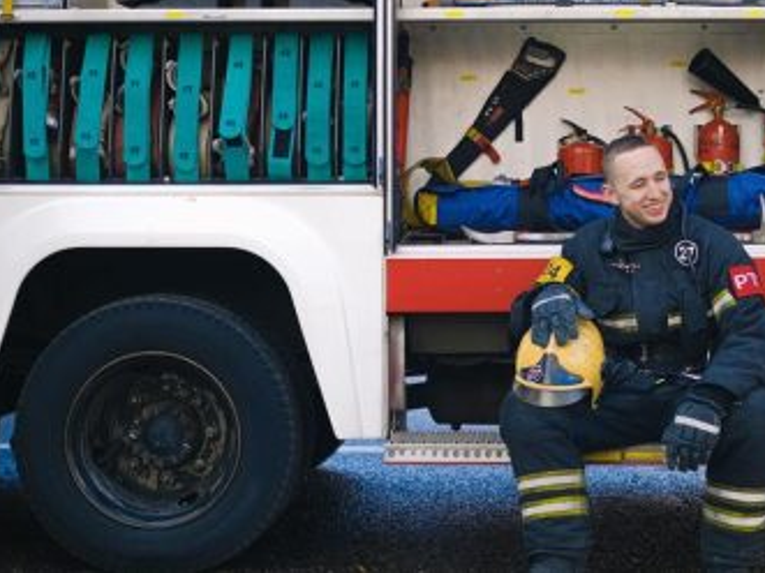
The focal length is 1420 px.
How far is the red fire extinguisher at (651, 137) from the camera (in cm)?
537.5
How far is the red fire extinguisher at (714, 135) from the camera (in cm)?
534.0
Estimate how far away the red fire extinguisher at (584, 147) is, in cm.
528.9
